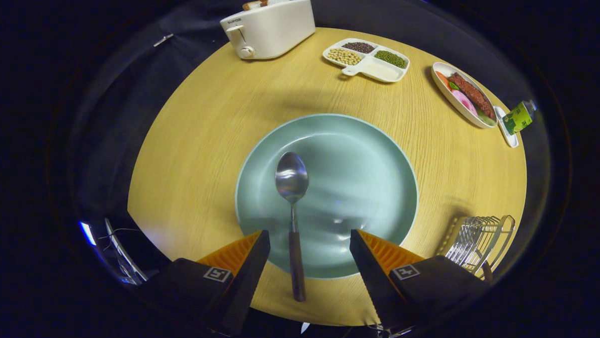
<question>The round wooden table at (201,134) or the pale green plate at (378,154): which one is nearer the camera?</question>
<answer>pale green plate</answer>
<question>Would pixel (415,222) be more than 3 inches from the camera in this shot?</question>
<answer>Yes</answer>
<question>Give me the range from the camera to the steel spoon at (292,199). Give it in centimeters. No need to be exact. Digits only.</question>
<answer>19</answer>
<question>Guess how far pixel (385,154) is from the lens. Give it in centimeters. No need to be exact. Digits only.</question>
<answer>18</answer>
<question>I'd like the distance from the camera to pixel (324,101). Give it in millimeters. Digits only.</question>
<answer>226</answer>
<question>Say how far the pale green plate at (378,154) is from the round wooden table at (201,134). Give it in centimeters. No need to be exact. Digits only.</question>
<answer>28</answer>
